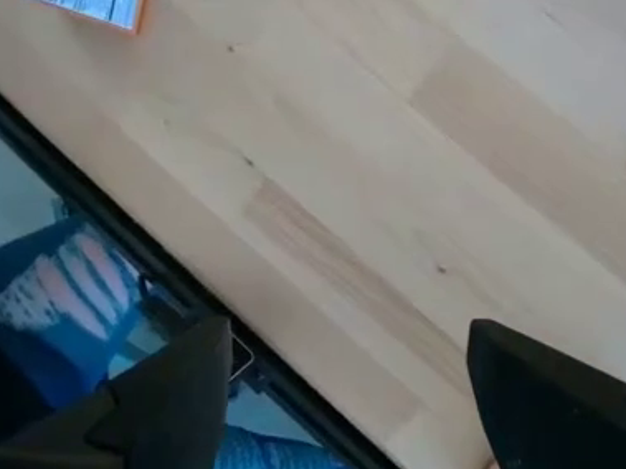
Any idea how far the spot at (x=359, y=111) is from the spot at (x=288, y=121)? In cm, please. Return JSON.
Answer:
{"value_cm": 4.8}
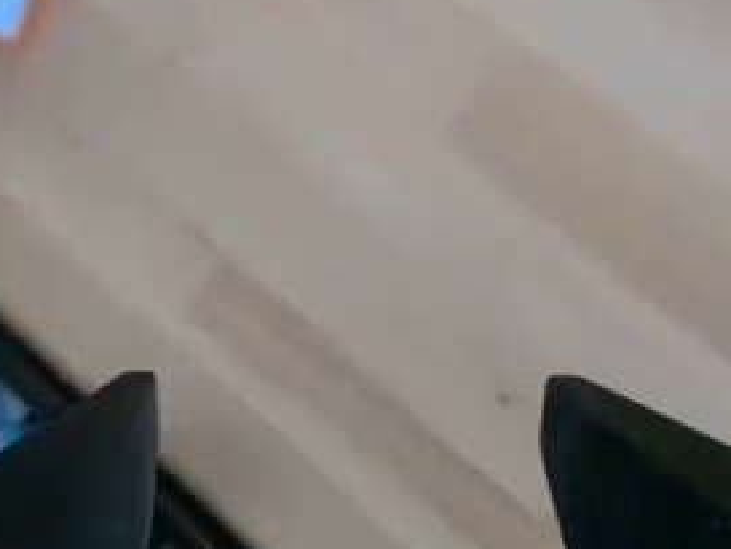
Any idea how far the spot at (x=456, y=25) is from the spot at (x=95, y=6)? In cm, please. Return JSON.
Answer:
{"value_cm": 16.0}
